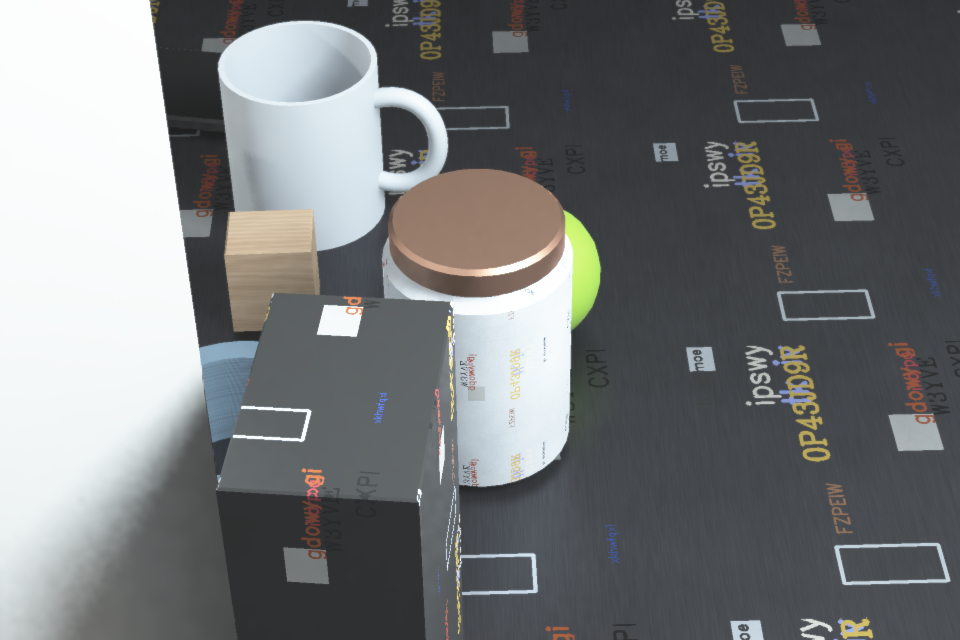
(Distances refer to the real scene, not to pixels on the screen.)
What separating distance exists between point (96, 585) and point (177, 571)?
1.39 inches

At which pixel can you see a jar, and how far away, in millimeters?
(499, 310), 793 millimeters

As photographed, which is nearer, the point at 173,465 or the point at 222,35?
the point at 173,465

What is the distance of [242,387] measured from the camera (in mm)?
874

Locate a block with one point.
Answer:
(268, 261)

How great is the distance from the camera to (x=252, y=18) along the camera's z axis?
1.185 metres

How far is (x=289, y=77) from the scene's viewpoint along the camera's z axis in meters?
1.022

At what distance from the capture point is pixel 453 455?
0.704 meters

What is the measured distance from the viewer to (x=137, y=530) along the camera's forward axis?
0.696 metres

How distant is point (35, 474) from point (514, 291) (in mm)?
228

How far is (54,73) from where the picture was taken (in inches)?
22.50

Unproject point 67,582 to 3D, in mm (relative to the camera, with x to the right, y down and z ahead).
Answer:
(-149, 95, 687)

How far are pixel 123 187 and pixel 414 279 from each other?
20.8cm

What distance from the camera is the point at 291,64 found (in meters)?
1.018

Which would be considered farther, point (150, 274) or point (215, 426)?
point (215, 426)

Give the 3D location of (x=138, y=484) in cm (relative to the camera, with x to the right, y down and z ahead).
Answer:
(-12.3, 5.9, 68.4)

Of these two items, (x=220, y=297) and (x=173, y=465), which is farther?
(x=220, y=297)

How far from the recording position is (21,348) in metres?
0.618

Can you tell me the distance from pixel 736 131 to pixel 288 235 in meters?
0.291
